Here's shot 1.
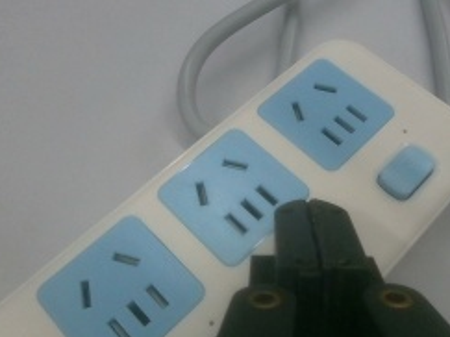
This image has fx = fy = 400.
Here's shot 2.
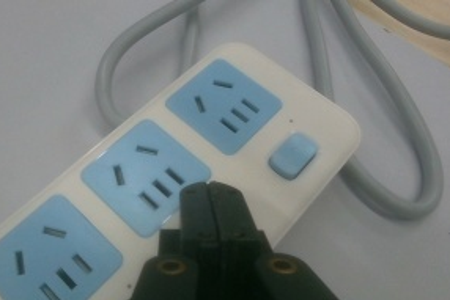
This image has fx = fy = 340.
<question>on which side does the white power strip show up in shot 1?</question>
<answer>right</answer>
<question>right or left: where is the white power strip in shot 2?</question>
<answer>left</answer>
